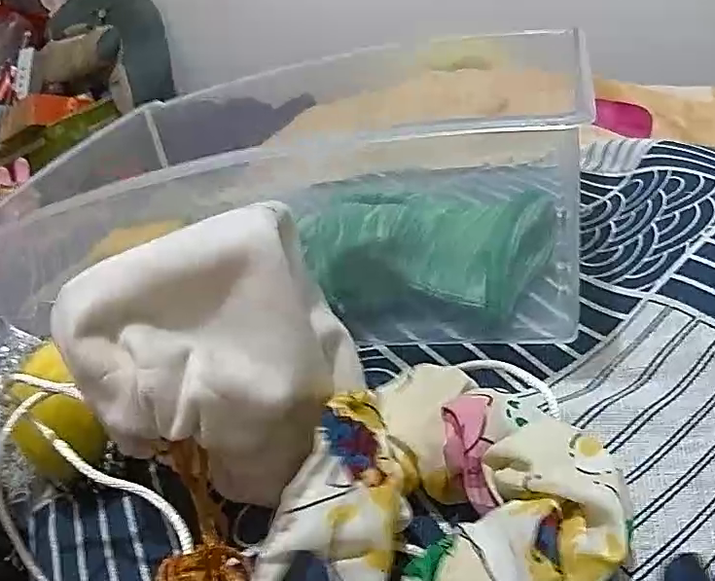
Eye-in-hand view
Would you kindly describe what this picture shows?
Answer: A pale fabric pouch and a bunched, patterned piece of fabric lie in front of a see-through bin on a navy and white patterned cloth, with assorted colourful items in the background.
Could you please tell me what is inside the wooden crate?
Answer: The container is actually clear plastic rather than wood, and a rolled green item can be seen through its side.
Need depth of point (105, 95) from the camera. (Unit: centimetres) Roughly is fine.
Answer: 163 cm
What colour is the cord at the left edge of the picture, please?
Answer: The cord is white.
